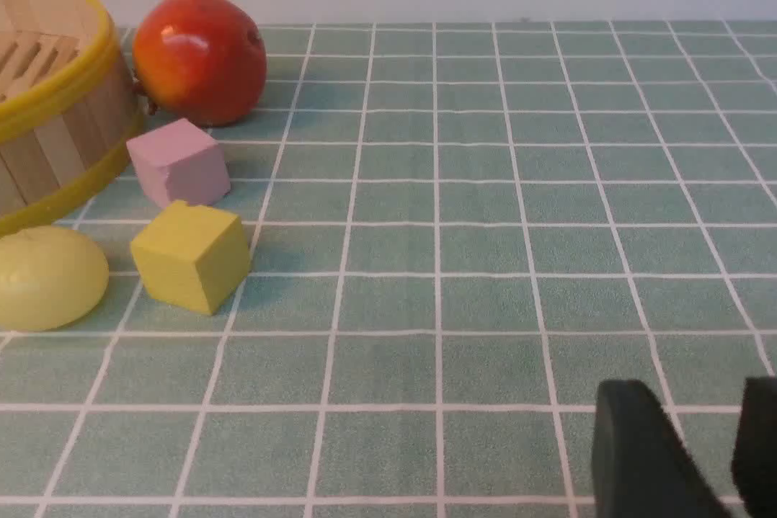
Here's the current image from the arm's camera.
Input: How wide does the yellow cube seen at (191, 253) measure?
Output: Roughly 2.1 inches
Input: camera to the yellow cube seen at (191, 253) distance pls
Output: Roughly 11.4 inches
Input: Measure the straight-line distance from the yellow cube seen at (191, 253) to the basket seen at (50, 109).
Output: Roughly 4.8 inches
